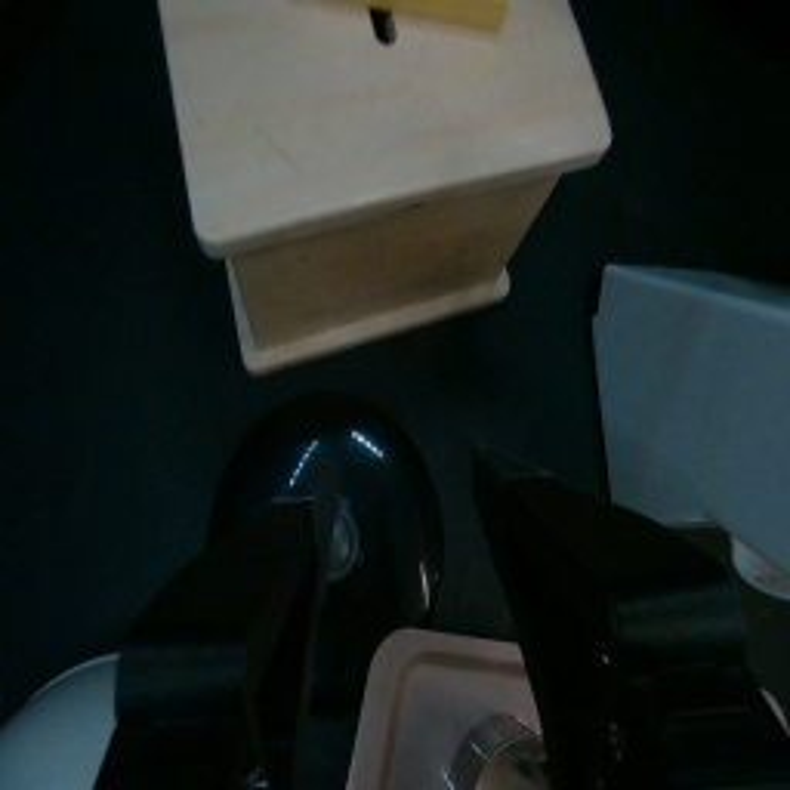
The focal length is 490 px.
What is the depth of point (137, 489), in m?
0.23
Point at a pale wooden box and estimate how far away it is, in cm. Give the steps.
Position in the image: (387, 155)
Edges: (190, 190), (604, 123)
Size in pixels = sqrt((604 - 190)^2 + (190 - 123)^2) = 419 px
True size ≈ 14.4 cm
Depth = focal length * true size / size in pixels = 490 * 14.4 / 419 = 16.8 cm
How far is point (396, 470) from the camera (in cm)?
24.9
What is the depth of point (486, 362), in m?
0.27
